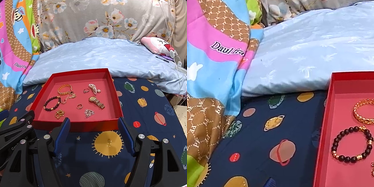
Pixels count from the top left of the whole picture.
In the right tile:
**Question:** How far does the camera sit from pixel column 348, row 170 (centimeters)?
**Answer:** Close to 19.8 cm.

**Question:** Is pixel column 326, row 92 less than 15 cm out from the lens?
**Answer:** Nope

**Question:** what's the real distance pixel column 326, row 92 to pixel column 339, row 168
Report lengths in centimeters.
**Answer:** About 18.4 cm apart.

